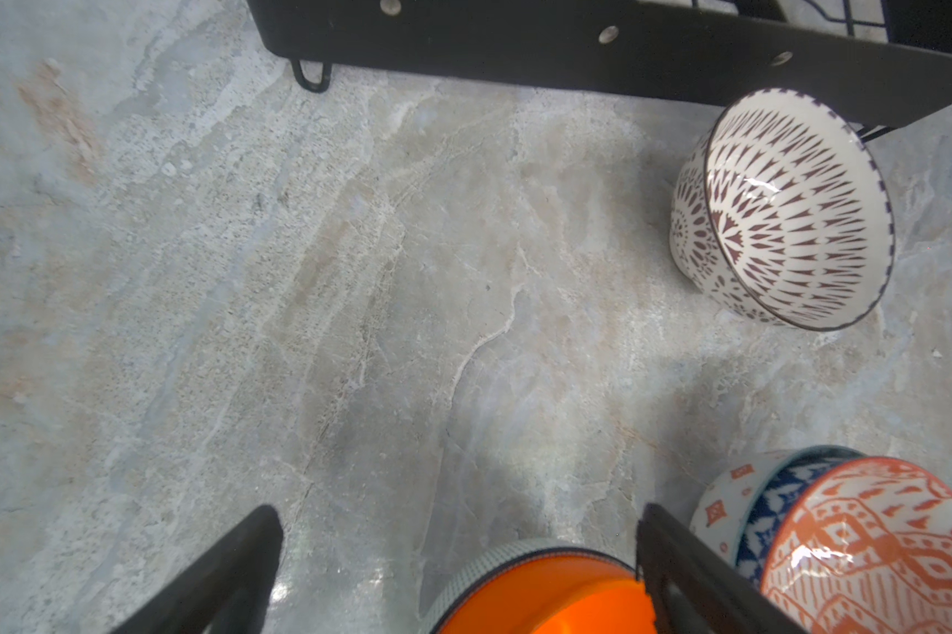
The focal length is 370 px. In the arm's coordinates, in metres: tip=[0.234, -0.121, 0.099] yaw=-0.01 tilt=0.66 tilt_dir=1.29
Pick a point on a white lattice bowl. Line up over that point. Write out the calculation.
White lattice bowl: pixel (782, 224)
Spot straight below the gripper: (419, 454)
Gap right in the picture ~ 0.213 m
Gap up in the picture ~ 0.118 m
Picture right, in the arm's axes = (cos(yaw), sin(yaw)) = (cos(-0.01), sin(-0.01)) = (1.000, -0.010)
Picture up, in the arm's axes = (-sin(yaw), cos(yaw)) = (0.010, 1.000)
Move = gap right * picture right + gap up * picture up = 0.213 * (1.000, -0.010) + 0.118 * (0.010, 1.000) = (0.214, 0.116) m
Goal = tip + move = (0.234, -0.121) + (0.214, 0.116) = (0.448, -0.005) m
Distance to move = sqrt(0.214**2 + 0.116**2) = 0.243 m
Lined up before the move (within 0.02 m)? 0.243 >= 0.02, so no
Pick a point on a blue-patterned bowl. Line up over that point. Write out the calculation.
Blue-patterned bowl: pixel (801, 474)
Spot straight below the gripper: (419, 454)
Gap right in the picture ~ 0.151 m
Gap up in the picture ~ -0.003 m
Picture right, in the arm's axes = (cos(yaw), sin(yaw)) = (cos(-0.01), sin(-0.01)) = (1.000, -0.010)
Picture up, in the arm's axes = (-sin(yaw), cos(yaw)) = (0.010, 1.000)
Move = gap right * picture right + gap up * picture up = 0.151 * (1.000, -0.010) + (-0.003) * (0.010, 1.000) = (0.151, -0.005) m
Goal = tip + move = (0.234, -0.121) + (0.151, -0.005) = (0.385, -0.126) m
Distance to move = sqrt(0.151**2 + (-0.005)**2) = 0.151 m
Lined up before the move (within 0.02 m)? 0.151 >= 0.02, so no
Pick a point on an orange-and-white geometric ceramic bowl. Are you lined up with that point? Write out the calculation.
Orange-and-white geometric ceramic bowl: pixel (878, 561)
Spot straight below the gripper: (419, 454)
Gap right in the picture ~ 0.219 m
Gap up in the picture ~ -0.049 m
Picture right, in the arm's axes = (cos(yaw), sin(yaw)) = (cos(-0.01), sin(-0.01)) = (1.000, -0.010)
Picture up, in the arm's axes = (-sin(yaw), cos(yaw)) = (0.010, 1.000)
Move = gap right * picture right + gap up * picture up = 0.219 * (1.000, -0.010) + (-0.049) * (0.010, 1.000) = (0.219, -0.051) m
Goal = tip + move = (0.234, -0.121) + (0.219, -0.051) = (0.453, -0.172) m
Distance to move = sqrt(0.219**2 + (-0.051)**2) = 0.225 m
Lined up (within 0.02 m)? 0.225 >= 0.02, so no
